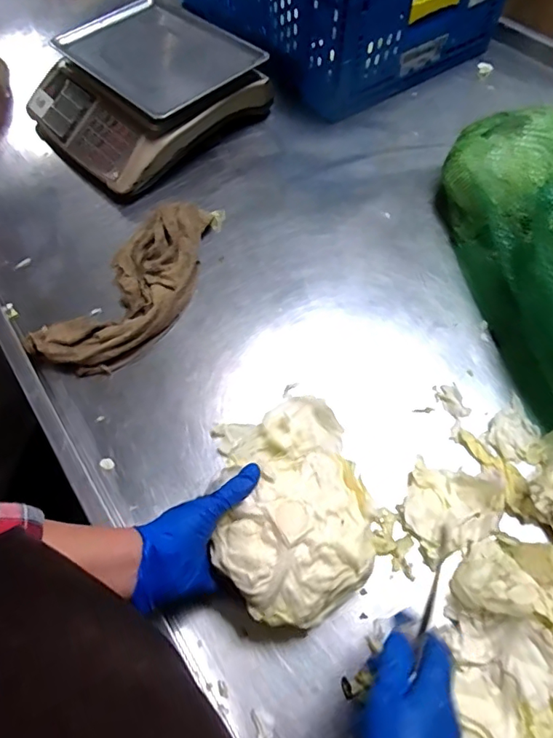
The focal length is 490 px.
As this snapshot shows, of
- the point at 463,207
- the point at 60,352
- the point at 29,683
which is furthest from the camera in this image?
the point at 463,207

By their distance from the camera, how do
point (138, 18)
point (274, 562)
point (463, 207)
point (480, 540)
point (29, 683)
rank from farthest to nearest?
1. point (138, 18)
2. point (463, 207)
3. point (480, 540)
4. point (274, 562)
5. point (29, 683)

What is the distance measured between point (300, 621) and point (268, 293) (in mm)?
388

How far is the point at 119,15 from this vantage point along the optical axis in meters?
0.813

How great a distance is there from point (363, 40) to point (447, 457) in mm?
639

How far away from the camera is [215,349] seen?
634 millimetres

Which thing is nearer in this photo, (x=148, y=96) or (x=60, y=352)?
(x=60, y=352)

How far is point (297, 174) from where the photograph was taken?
77.7 cm

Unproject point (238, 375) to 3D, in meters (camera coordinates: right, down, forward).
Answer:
(-0.049, 0.006, 0.616)

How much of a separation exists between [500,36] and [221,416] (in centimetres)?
101.0

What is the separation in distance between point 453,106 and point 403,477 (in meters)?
0.705

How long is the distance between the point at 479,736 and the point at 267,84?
0.877 meters

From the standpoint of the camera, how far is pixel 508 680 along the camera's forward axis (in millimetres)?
461

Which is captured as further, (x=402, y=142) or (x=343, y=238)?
(x=402, y=142)

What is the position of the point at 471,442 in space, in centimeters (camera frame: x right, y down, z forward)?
(21.8, 7.9, 58.2)

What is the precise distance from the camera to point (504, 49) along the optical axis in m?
0.977

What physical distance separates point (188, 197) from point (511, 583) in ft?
2.134

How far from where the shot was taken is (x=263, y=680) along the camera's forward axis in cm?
49.0

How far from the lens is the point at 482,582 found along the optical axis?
490 mm

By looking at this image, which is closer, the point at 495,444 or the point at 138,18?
the point at 495,444

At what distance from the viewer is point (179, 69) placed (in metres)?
0.739

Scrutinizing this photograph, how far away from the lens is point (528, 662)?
46.3 centimetres

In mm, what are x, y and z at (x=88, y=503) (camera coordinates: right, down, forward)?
(-197, 137, 520)
